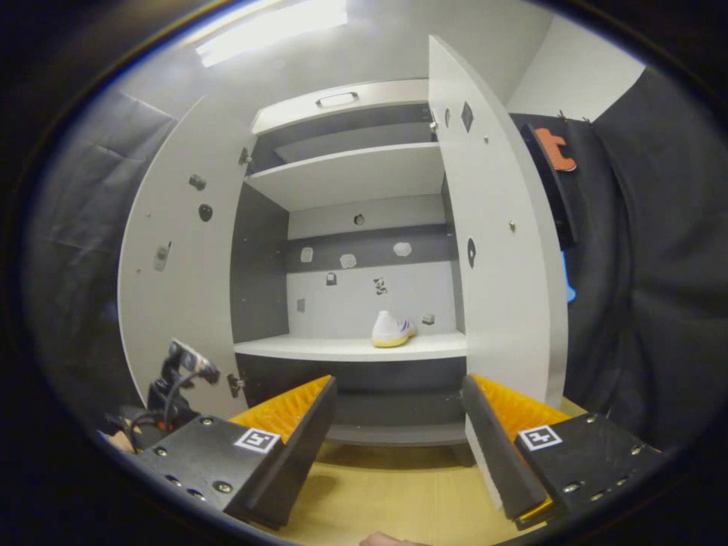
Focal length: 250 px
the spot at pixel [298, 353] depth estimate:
0.44 m
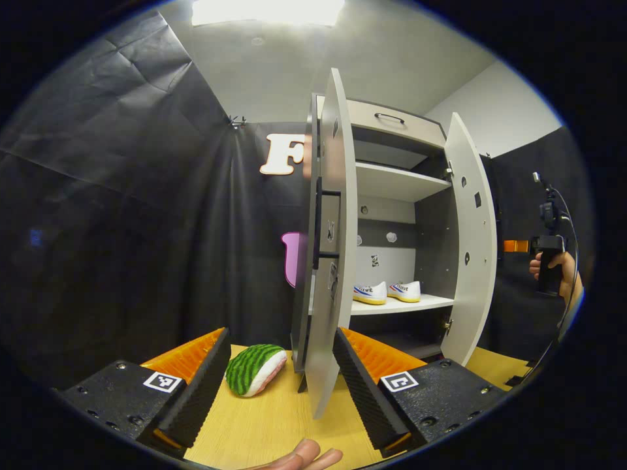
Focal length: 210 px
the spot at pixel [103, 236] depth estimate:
0.26 m
